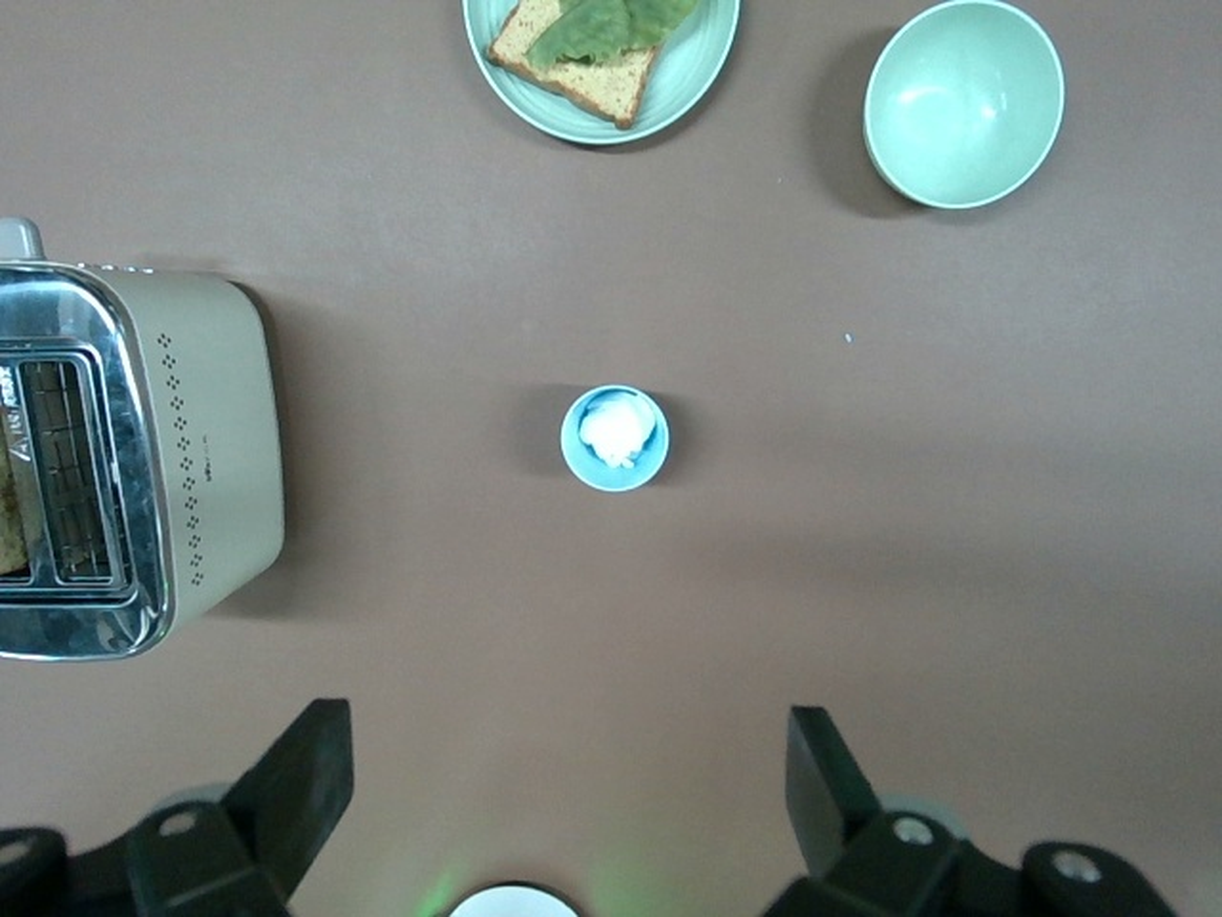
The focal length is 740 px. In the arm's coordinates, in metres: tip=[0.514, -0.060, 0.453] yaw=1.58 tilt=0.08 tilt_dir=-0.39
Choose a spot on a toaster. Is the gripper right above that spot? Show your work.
Toaster: pixel (142, 491)
Going straight down, the gripper lands at: (621, 458)
Gap right in the image ≈ -0.291 m
Gap up in the image ≈ 0.005 m (measured in the arm's xy plane; from this camera angle, the point appears below the landing spot)
Image right, in the arm's axes = (cos(yaw), sin(yaw)) = (cos(1.58), sin(1.58)) = (-0.009, 1.000)
Image up, in the arm's axes = (-sin(yaw), cos(yaw)) = (-1.000, -0.009)
Move = gap right * image right + gap up * image up = -0.291 * (-0.009, 1.000) + 0.005 * (-1.000, -0.009) = (-0.002, -0.291) m
Target = tip + move = (0.514, -0.060) + (-0.002, -0.291) = (0.512, -0.351) m
Length of the move = sqrt((-0.002)^2 + (-0.291)^2) = 0.291 m
Lined up (within 0.02 m)? 0.291 >= 0.02, so no
